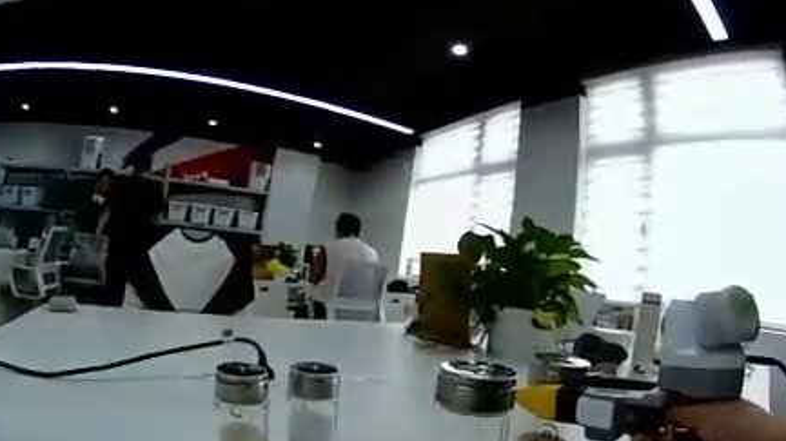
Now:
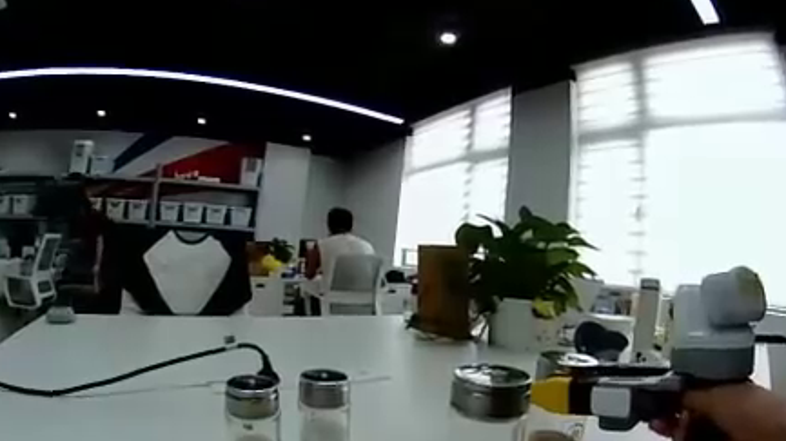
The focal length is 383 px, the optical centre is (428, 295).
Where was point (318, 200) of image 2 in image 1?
[326, 206]
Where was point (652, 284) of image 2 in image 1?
[654, 298]
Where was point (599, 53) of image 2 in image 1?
[609, 69]
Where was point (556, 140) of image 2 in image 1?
[563, 154]
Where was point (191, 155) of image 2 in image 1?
[201, 156]
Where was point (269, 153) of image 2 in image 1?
[279, 158]
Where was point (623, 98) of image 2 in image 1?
[632, 114]
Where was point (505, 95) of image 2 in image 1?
[515, 108]
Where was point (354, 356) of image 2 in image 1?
[352, 358]
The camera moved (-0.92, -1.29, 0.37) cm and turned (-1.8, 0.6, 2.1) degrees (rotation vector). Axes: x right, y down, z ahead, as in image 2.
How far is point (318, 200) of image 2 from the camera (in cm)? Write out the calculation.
Match in image 1: (326, 206)
Lens distortion: small
Corrected for the turn = (326, 206) rotated by (1.8, -0.6, -2.1) degrees = (317, 197)
Shift in y = 197 - 200 = -3 px, too small to triangulate
Depth ≈ 520.3 cm
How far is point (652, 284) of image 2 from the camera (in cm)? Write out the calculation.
Match in image 1: (654, 298)
Lens distortion: too large to triangulate
Depth ≈ 96.5 cm
